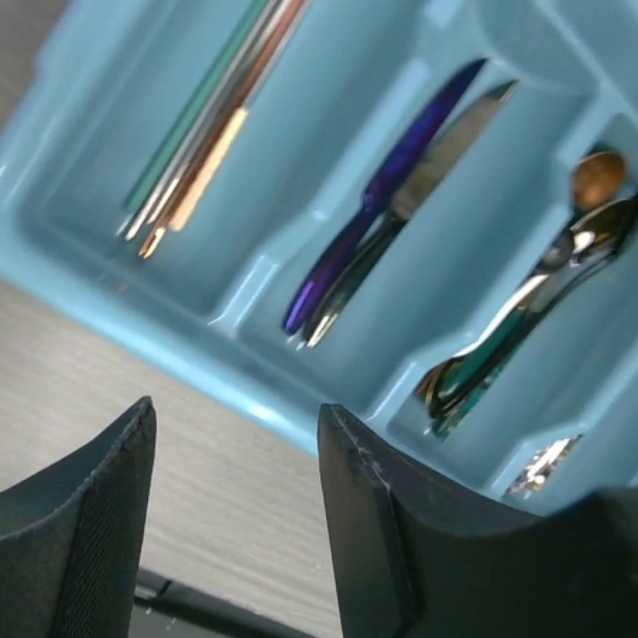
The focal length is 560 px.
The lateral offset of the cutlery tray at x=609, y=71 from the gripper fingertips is 21.0 cm to the right.
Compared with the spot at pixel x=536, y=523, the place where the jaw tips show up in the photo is higher.
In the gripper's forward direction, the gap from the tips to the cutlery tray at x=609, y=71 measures 23.8 cm.
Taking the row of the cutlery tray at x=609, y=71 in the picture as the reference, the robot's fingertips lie below it.
